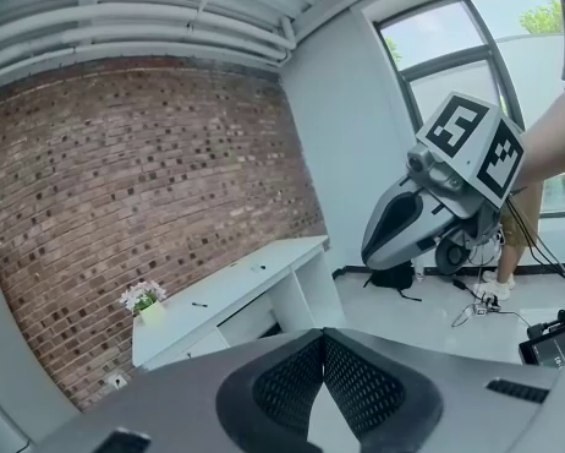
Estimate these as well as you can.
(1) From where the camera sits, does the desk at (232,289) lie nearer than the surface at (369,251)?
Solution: no
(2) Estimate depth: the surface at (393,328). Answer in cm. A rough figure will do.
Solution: 104
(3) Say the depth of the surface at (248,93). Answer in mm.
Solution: 1668
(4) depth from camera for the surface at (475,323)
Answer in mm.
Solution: 677
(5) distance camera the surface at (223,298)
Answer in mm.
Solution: 847
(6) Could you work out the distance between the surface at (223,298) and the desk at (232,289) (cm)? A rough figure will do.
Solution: 7
